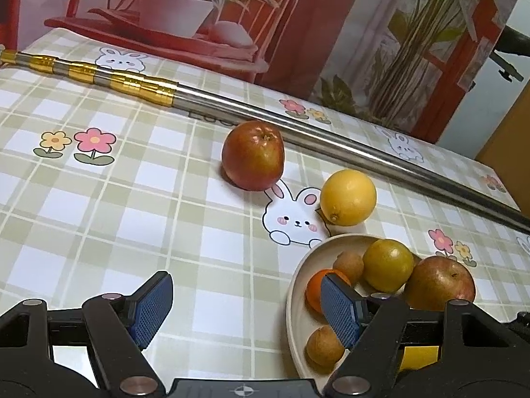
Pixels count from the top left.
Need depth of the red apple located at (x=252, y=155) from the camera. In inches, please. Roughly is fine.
13 in
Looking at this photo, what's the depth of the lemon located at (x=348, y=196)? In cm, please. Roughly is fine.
32 cm
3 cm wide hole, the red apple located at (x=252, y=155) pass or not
no
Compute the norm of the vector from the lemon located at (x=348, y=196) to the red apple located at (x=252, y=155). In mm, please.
96 mm
